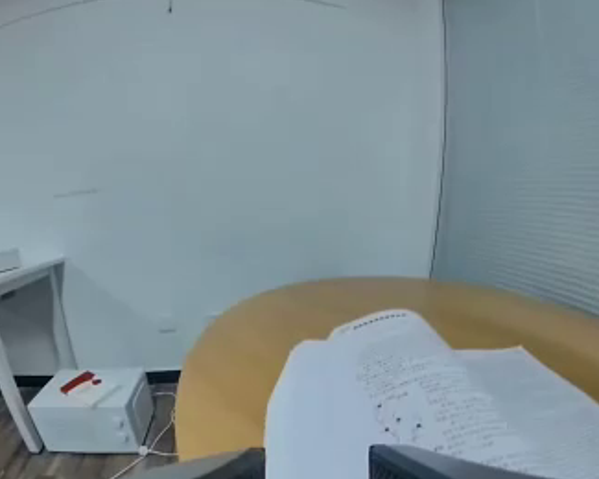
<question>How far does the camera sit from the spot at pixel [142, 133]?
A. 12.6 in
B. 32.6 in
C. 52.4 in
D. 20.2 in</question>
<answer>C.</answer>
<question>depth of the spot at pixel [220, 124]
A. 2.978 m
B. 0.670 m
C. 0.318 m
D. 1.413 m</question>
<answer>D.</answer>
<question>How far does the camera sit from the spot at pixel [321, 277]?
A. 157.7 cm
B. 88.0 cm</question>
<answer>A.</answer>
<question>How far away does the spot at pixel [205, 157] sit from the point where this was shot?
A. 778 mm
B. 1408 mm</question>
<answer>B.</answer>
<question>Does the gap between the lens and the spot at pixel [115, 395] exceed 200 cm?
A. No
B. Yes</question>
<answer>A.</answer>
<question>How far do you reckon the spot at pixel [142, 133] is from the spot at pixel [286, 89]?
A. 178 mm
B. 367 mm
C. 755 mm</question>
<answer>C.</answer>
